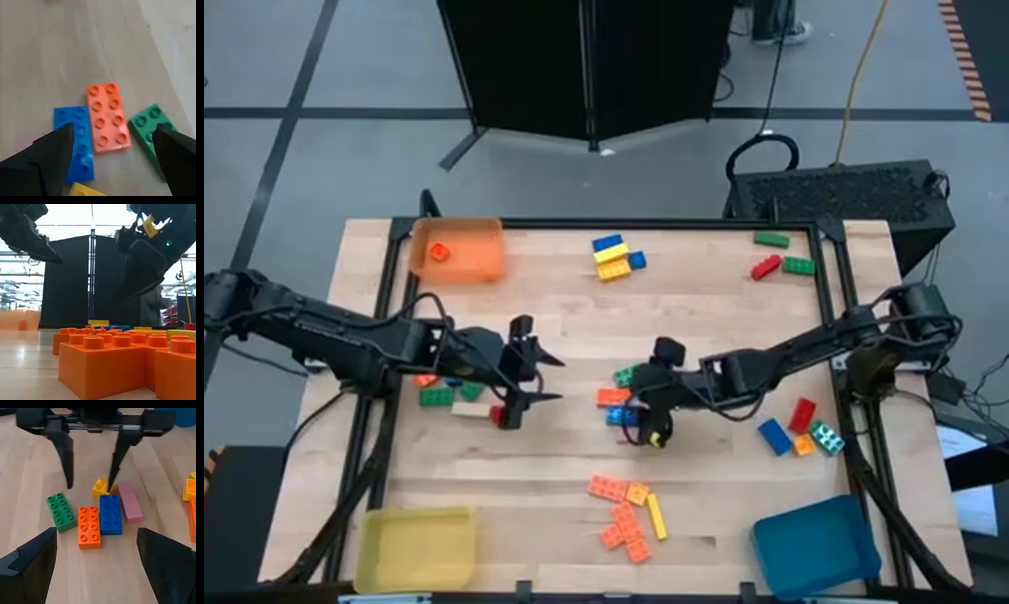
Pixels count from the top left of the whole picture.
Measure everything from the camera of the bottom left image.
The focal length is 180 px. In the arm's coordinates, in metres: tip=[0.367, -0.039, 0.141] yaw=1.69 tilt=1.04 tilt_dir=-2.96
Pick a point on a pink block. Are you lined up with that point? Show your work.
Pink block: at (129, 501)
Where the gripper would land if lowered straight down: (100, 595)
Offset right in the picture: about 0.056 m
Offset up in the picture: about 0.133 m
Picture right, in the arm's axes = (cos(yaw), sin(yaw)) = (cos(1.69), sin(1.69)) = (-0.119, 0.993)
Picture up, in the arm's axes = (-sin(yaw), cos(yaw)) = (-0.993, -0.119)
Move = offset right * picture right + offset up * picture up = 0.056 * (-0.119, 0.993) + 0.133 * (-0.993, -0.119) = (-0.139, 0.040) m
Goal = tip + move = (0.367, -0.039) + (-0.139, 0.040) = (0.228, 0.001) m
Length of the move = sqrt((-0.139)^2 + 0.040^2) = 0.145 m
Lined up (within 0.02 m)? 0.145 >= 0.02, so no
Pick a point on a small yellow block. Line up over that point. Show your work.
Small yellow block: at (99, 487)
Where the gripper would land if lowered straight down: (100, 595)
Offset right in the picture: about 0.011 m
Offset up in the picture: about 0.164 m
Picture right, in the arm's axes = (cos(yaw), sin(yaw)) = (cos(1.69), sin(1.69)) = (-0.119, 0.993)
Picture up, in the arm's axes = (-sin(yaw), cos(yaw)) = (-0.993, -0.119)
Move = offset right * picture right + offset up * picture up = 0.011 * (-0.119, 0.993) + 0.164 * (-0.993, -0.119) = (-0.164, -0.009) m
Goal = tip + move = (0.367, -0.039) + (-0.164, -0.009) = (0.203, -0.048) m
Length of the move = sqrt((-0.164)^2 + (-0.009)^2) = 0.164 m
Lined up before moving (within 0.02 m)? 0.164 >= 0.02, so no
